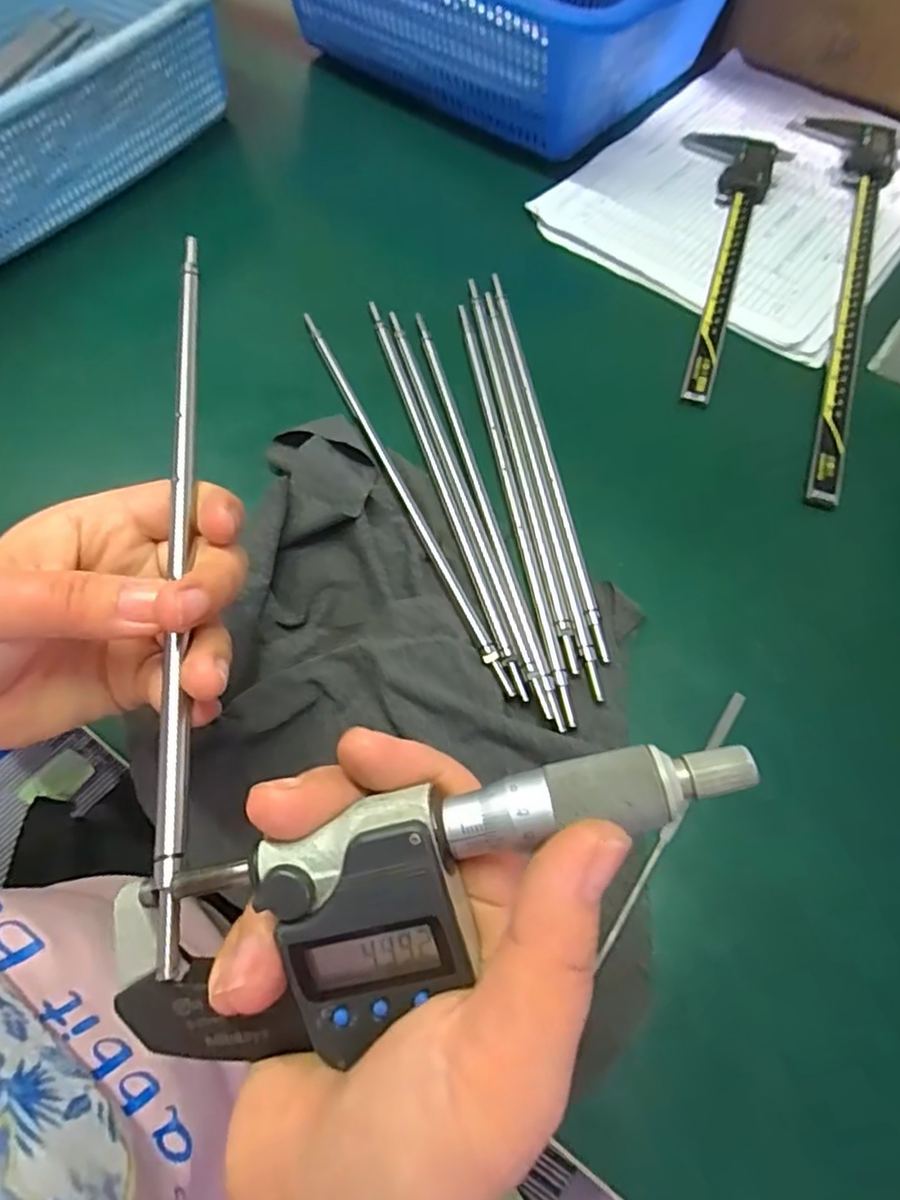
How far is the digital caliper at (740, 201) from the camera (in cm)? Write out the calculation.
Edges: (771, 142), (681, 401)
Real span ≈ 18.8 cm
Apparent span = √((771 - 681)² + (401 - 142)²) = 274 px
Focal length ≈ 640 px
Depth = focal length × real span / apparent span = 640 × 18.8 / 274 = 43.9 cm
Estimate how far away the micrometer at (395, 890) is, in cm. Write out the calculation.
Edges: (126, 1029), (758, 768)
Real span ≈ 15.6 cm
Apparent span = √((758 - 126)² + (1029 - 768)²) = 684 px
Depth = focal length × real span / apparent span = 640 × 15.6 / 684 = 14.6 cm
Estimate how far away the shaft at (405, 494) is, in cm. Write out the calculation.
Edges: (307, 313), (514, 699)
Real span ≈ 24.0 cm
Apparent span = √((514 - 307)² + (699 - 313)²) = 438 px
Depth = focal length × real span / apparent span = 640 × 24.0 / 438 = 35.1 cm
